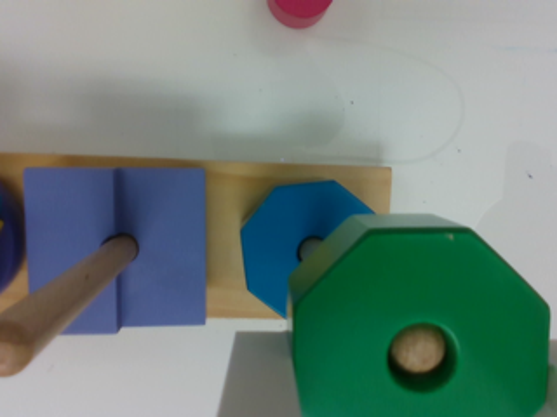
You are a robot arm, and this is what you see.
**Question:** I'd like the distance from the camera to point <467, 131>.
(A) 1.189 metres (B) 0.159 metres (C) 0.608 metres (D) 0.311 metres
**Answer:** (D)

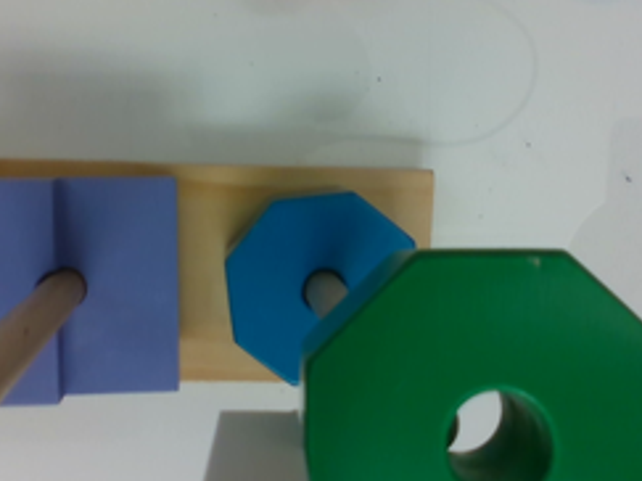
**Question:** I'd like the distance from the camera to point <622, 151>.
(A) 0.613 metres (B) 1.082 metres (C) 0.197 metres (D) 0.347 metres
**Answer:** (D)

